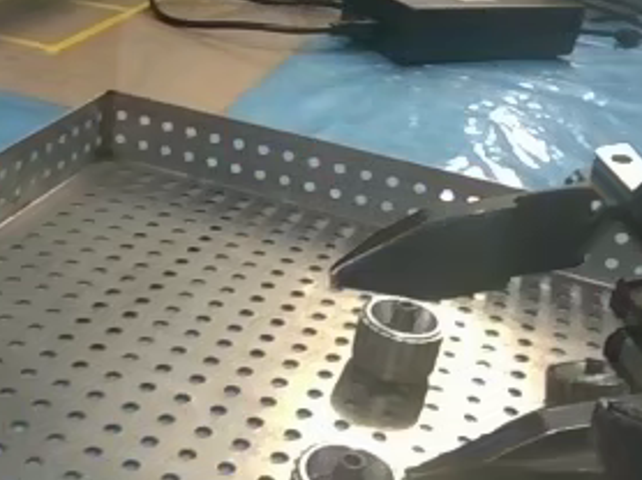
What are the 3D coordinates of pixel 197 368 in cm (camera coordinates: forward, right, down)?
(36.8, -5.1, 5.3)

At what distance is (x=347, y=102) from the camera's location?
703mm

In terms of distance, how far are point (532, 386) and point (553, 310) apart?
0.241ft

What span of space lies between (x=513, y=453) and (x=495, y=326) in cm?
21.8

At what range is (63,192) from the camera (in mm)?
499

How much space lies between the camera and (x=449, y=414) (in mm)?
364

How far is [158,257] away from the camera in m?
0.451

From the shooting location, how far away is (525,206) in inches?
11.01

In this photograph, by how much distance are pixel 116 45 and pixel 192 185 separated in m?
0.281

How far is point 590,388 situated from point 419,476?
6.5cm

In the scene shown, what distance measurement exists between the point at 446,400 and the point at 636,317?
0.136 metres

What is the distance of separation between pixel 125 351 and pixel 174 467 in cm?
7.5

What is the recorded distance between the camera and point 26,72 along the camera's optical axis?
2.207 feet

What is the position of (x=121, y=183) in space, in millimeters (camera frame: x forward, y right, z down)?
(518, -115, -33)

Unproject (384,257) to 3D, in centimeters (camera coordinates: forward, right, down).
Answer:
(28.6, 1.8, 0.6)

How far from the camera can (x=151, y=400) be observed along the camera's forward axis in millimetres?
344

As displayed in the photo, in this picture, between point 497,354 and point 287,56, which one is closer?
point 497,354

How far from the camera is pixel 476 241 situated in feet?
0.928

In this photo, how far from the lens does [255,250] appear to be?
473mm
